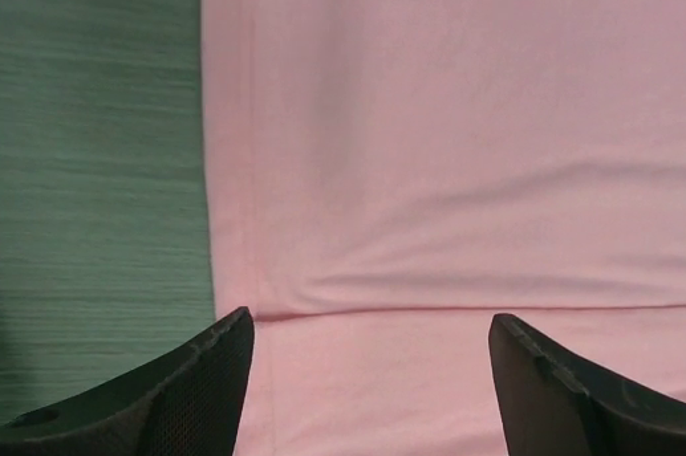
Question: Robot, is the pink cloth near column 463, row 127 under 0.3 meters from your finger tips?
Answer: yes

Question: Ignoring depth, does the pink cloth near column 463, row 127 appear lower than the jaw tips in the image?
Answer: no

